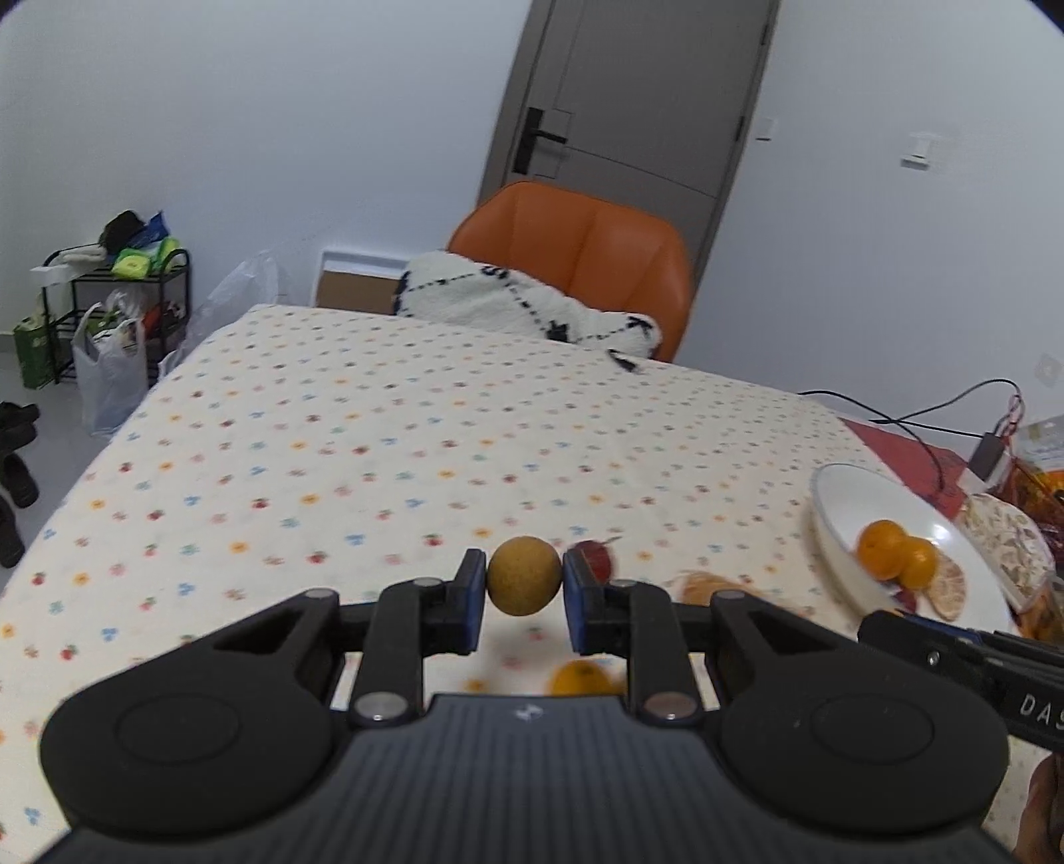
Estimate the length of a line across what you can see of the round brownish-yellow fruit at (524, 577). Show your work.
Real size ≈ 2.4 cm
Edges: (524, 536), (524, 616)
Size in the image = 616 - 536 = 80 px
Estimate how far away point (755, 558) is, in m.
0.281
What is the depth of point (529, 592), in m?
0.136
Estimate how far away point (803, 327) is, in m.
1.237
